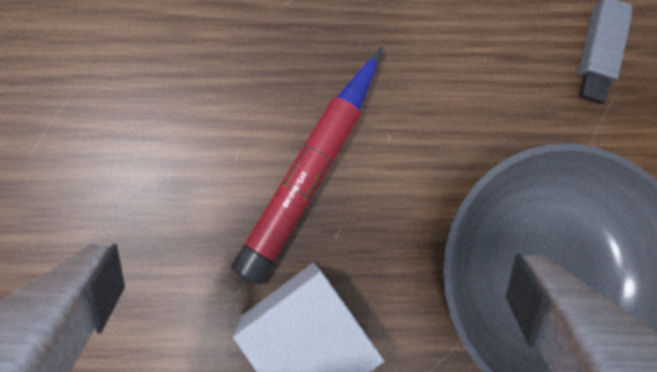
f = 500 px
The distance from the camera to the point at (x=381, y=218) exceeds that to the cube at (x=305, y=345) by 0.048 metres.
The depth of the bowl at (x=584, y=236) is 0.246 metres.
The marker at (x=304, y=177) sits 0.222 metres from the camera.
The camera depth at the point at (x=151, y=335) is 0.226 metres.
From the viewpoint of this photo, the USB stick at (x=604, y=48) is 0.247 metres away.
Straight-line distance, the USB stick at (x=604, y=48) to the marker at (x=304, y=177): 0.161 metres.
The distance from the camera to the point at (x=0, y=67) is 0.226 metres.
The estimated distance from the bowl at (x=584, y=236) to the cube at (x=305, y=345) is 0.146 metres.
